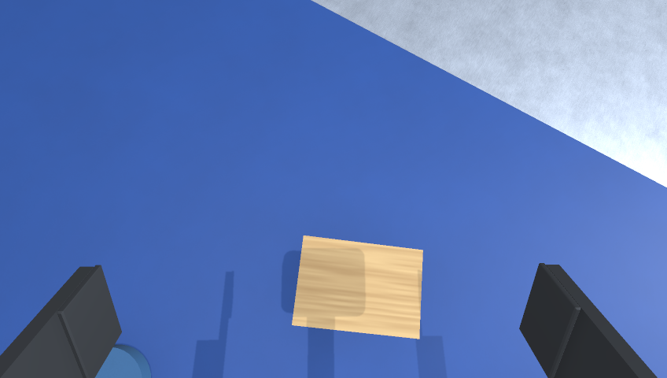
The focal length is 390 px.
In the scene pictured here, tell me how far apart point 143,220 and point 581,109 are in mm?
1127

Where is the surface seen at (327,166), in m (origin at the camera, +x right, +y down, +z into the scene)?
(-0.004, -0.016, 0.275)

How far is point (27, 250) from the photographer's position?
0.24 metres

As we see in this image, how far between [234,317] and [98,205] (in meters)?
0.11

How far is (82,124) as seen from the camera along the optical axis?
10.50 inches

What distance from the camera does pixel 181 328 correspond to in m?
0.24

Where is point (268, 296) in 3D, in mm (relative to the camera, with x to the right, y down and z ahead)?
(-41, 68, 247)

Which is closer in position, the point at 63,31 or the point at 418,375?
the point at 418,375

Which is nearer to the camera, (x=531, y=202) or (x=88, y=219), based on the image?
(x=88, y=219)

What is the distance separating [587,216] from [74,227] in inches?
13.80

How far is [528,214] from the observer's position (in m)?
0.28

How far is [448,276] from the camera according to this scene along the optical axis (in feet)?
0.86

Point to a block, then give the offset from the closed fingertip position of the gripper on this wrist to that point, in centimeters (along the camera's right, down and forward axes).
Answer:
(359, 287), offset (1.7, 3.0, 12.8)

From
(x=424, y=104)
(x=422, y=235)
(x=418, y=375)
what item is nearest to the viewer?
(x=418, y=375)

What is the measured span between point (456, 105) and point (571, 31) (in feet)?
3.48

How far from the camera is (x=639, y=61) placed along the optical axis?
1.10 metres

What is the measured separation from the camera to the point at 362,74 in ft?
0.98

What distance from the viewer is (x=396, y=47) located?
0.31m
